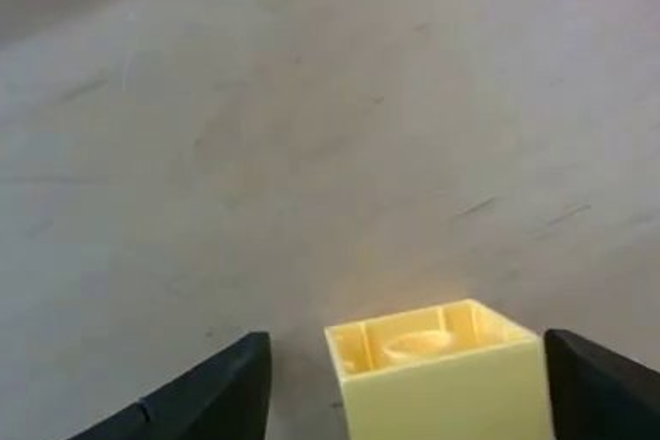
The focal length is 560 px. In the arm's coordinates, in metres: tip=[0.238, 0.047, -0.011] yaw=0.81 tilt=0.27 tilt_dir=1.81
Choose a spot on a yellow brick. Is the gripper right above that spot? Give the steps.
Yellow brick: pixel (442, 392)
Going straight down, the gripper lands at: (412, 352)
Error right in the image ≈ -0.001 m
Error up in the image ≈ 0.001 m
Image right, in the arm's axes = (cos(yaw), sin(yaw)) = (cos(0.81), sin(0.81)) = (0.689, 0.724)
Image up, in the arm's axes = (-sin(yaw), cos(yaw)) = (-0.724, 0.689)
Move = error right * image right + error up * image up = -0.001 * (0.689, 0.724) + 0.001 * (-0.724, 0.689) = (-0.001, 0.000) m
Target = tip + move = (0.238, 0.047) + (-0.001, 0.000) = (0.237, 0.047) m
Distance to move = sqrt((-0.001)^2 + 0.000^2) = 0.001 m
Lined up (within 0.02 m)? 0.001 < 0.02, so yes
